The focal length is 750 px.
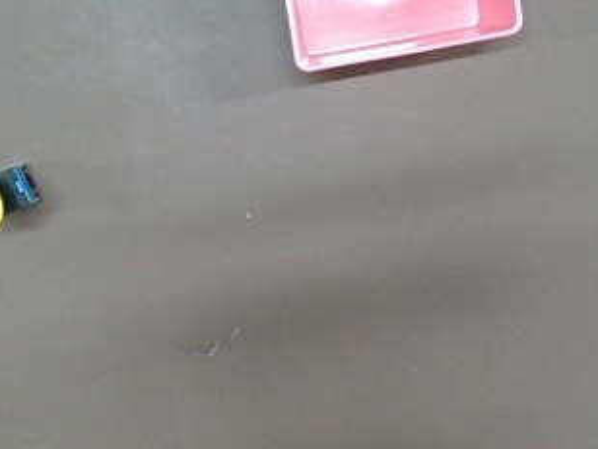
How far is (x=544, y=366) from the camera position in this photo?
0.59m

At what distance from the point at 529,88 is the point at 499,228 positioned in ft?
0.34

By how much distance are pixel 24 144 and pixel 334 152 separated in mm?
229

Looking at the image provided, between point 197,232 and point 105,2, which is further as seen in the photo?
point 197,232

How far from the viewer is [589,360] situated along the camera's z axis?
0.60 metres

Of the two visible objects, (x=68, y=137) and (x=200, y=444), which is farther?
(x=200, y=444)

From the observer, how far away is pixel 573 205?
570mm

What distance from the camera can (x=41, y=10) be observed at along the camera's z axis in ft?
1.74

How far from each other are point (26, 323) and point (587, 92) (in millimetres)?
457

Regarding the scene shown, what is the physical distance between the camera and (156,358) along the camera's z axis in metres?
0.59

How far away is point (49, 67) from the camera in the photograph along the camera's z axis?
539 mm

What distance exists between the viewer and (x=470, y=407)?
601mm

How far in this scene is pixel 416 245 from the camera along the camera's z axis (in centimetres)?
57.3

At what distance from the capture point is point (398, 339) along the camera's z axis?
58.8cm

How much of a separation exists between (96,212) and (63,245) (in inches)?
1.45

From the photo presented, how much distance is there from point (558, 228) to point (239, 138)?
9.83 inches

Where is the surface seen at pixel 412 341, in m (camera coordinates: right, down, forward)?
(0.088, 0.091, 0.588)

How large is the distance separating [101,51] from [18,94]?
6.9cm

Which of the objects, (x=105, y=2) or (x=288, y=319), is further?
(x=288, y=319)

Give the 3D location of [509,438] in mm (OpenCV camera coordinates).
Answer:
(170, 173, 607)

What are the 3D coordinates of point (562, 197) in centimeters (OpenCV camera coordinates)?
(19.7, -2.0, 56.8)
